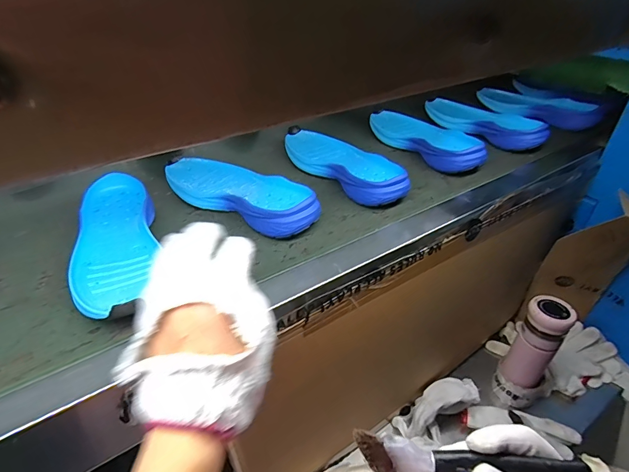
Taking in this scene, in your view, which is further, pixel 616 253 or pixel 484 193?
pixel 616 253

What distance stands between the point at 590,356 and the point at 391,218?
2.032ft

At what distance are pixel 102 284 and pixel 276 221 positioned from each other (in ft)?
0.639

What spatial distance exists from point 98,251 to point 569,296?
869mm

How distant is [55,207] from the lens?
1.696ft

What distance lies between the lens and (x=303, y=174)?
0.600 metres

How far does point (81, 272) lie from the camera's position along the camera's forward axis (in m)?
0.386

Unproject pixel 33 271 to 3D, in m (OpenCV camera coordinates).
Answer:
(-0.311, 0.039, 0.417)

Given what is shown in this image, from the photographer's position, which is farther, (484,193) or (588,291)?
(588,291)

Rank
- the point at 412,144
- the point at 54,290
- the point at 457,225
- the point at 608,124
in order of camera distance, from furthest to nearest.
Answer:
the point at 608,124 → the point at 412,144 → the point at 457,225 → the point at 54,290

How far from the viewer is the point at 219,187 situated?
53.6 centimetres

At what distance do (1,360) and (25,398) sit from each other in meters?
0.057

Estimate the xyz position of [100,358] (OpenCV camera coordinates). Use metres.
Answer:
(-0.184, 0.105, 0.323)

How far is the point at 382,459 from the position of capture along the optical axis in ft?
0.840

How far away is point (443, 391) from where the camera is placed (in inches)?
26.26

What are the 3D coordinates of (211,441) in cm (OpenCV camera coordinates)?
(-6.5, 13.0, 23.9)

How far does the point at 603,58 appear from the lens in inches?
25.80

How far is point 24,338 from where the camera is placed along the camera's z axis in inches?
13.58

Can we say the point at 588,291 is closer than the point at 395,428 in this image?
No

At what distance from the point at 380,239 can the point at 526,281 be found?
1.688ft

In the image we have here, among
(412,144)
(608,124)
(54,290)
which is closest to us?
(54,290)

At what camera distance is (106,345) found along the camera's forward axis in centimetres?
33.5

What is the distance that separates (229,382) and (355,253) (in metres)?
0.225
